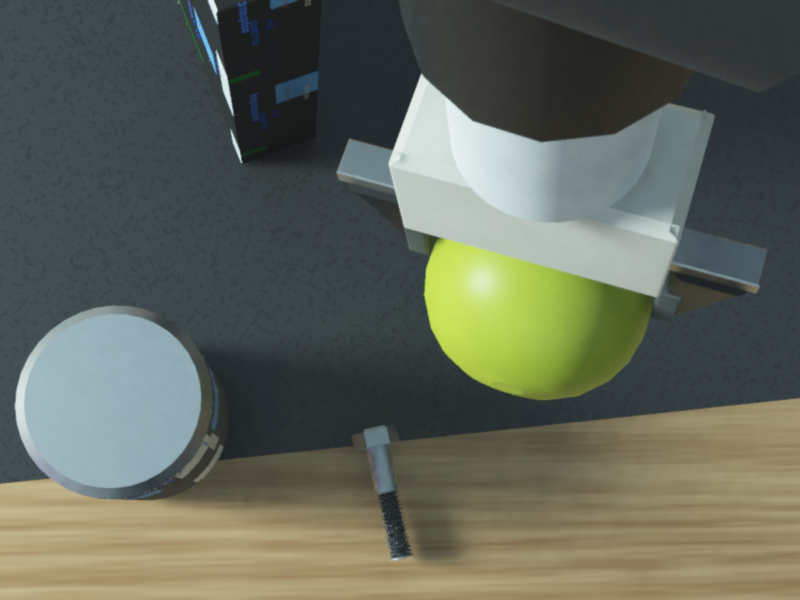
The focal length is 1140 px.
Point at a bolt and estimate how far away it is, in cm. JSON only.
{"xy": [385, 484], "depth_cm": 52.9}
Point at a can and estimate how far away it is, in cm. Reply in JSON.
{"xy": [121, 406], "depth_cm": 43.1}
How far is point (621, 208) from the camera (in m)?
0.27
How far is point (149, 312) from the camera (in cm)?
44.2
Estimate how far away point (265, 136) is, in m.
0.54
